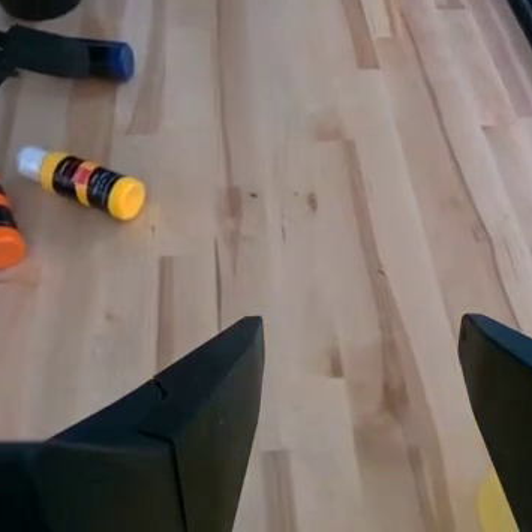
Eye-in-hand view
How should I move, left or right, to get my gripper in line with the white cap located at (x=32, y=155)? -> Left
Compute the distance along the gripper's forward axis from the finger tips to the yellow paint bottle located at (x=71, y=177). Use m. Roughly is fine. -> ~0.28 metres
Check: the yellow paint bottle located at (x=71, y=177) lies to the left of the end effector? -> Yes
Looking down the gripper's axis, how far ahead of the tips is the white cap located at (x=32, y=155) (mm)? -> ~300 millimetres
